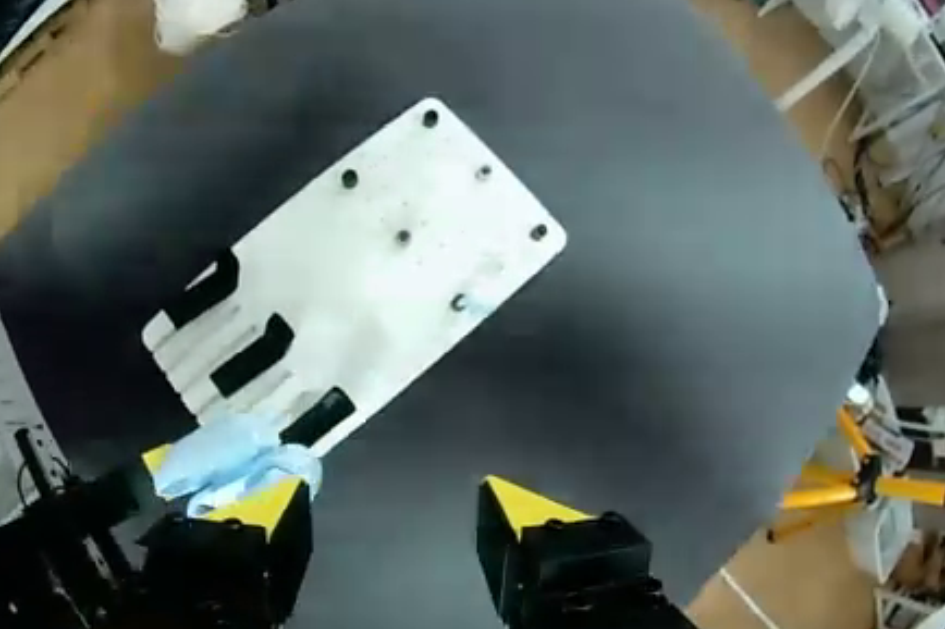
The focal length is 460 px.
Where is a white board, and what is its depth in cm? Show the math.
Position in the image: (419, 231)
Opposite edges: (281, 208), (421, 372)
Apparent size = √((421 - 281)² + (372 - 208)²) = 216 px
True size ≈ 15.8 cm
Distance from the camera = focal length · true size / apparent size = 460 · 15.8 / 216 = 33.6 cm
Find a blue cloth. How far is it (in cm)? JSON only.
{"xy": [234, 455], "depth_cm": 13.6}
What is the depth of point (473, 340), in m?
0.33
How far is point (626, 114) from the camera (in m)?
0.35
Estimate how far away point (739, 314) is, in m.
0.34
